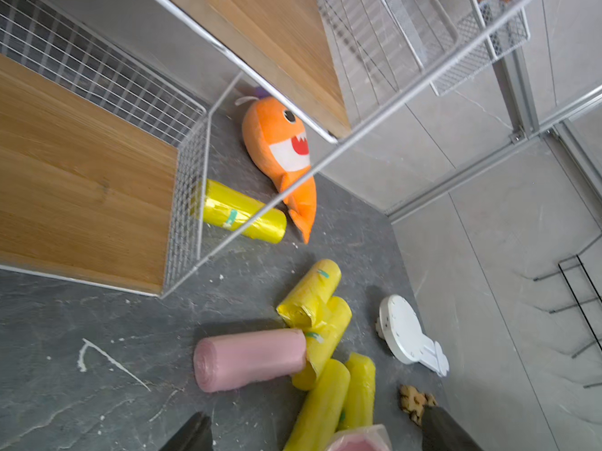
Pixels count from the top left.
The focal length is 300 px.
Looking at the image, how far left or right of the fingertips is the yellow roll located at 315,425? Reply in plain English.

That's 0.004 metres left.

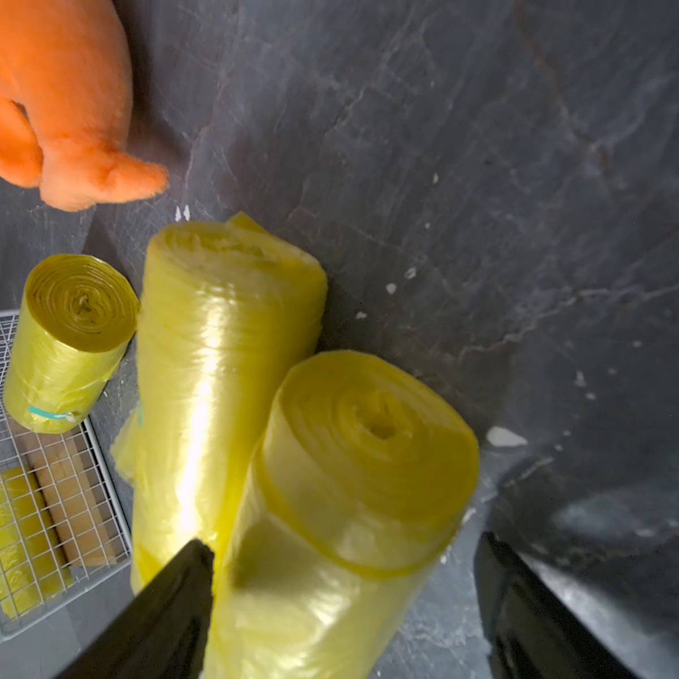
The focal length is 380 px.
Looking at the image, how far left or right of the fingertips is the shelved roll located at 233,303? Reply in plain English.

That's 0.028 metres left.

